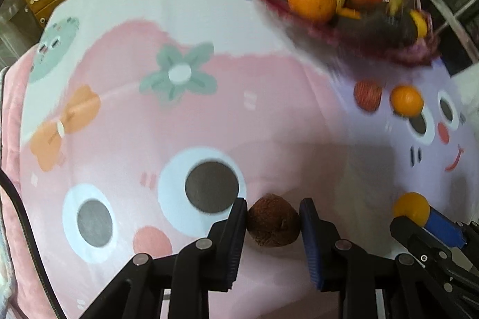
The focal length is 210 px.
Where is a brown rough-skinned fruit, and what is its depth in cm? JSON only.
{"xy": [274, 222], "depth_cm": 10.7}
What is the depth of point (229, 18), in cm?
19.6
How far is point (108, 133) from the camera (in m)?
0.145
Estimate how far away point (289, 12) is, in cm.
12.6
